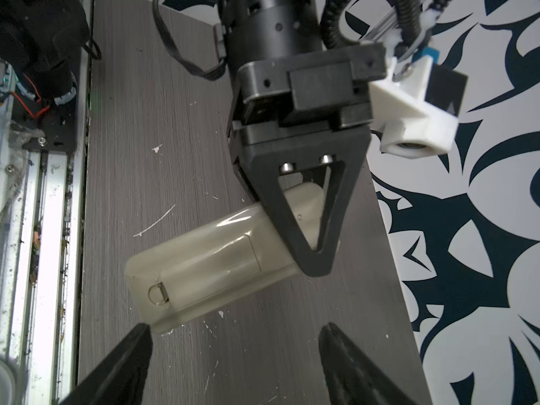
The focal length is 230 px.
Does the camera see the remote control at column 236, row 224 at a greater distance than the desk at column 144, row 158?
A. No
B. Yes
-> A
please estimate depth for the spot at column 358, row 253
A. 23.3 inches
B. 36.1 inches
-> A
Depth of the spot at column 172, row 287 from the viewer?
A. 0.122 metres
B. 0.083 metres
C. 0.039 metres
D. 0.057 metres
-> A
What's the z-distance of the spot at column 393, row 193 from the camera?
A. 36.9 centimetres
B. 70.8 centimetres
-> B
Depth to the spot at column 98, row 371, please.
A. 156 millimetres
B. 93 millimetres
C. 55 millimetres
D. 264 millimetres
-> C
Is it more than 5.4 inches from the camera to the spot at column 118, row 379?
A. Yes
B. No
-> B
